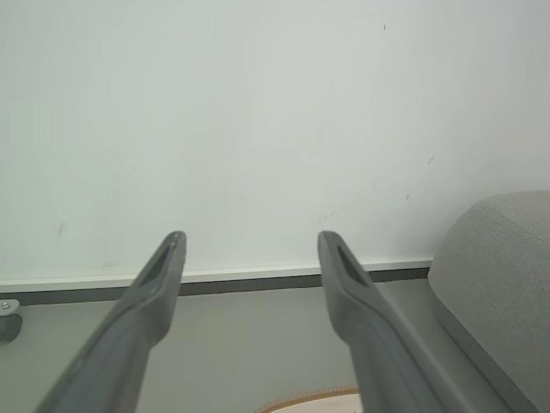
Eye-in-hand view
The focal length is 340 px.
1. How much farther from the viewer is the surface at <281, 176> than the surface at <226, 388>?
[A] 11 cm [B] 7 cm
A
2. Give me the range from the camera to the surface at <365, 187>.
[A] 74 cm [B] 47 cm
A
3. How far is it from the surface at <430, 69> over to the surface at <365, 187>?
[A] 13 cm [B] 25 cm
B
